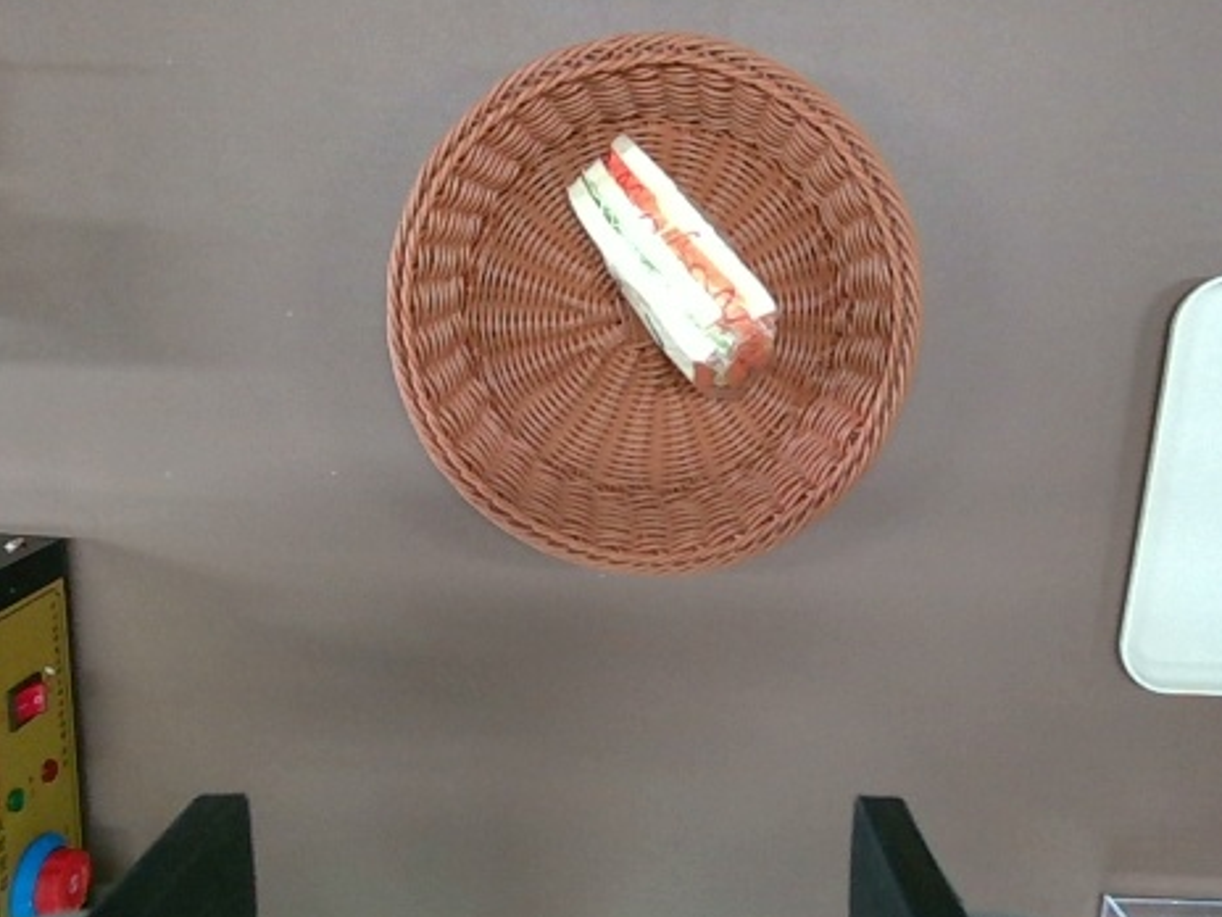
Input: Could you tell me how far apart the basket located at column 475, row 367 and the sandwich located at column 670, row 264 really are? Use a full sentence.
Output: Measured point to point, the basket located at column 475, row 367 and the sandwich located at column 670, row 264 are 15.4 cm apart.
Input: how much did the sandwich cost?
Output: can't tell from the photo
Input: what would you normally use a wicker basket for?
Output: holding or serving food and other items
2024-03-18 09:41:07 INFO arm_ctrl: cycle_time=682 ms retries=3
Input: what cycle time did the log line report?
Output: the log line reported a cycle time of 682 ms.
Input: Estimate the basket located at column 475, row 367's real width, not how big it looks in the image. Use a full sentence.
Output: The estimated width of the basket located at column 475, row 367 is 29.2 cm.
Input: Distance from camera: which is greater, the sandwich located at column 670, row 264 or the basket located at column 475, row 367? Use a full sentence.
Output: Of the sandwich located at column 670, row 264 and the basket located at column 475, row 367, the more distant from the viewpoint is the basket.
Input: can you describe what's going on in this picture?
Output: a round woven basket sits on a plain grey-brown surface with a wrapped sandwich inside it. a yellow panel with a red switch and a red and blue knob or button pokes in on the left, and part of a pale tray-like thing shows on the right. two dark gripper fingers are visible at the bottom.
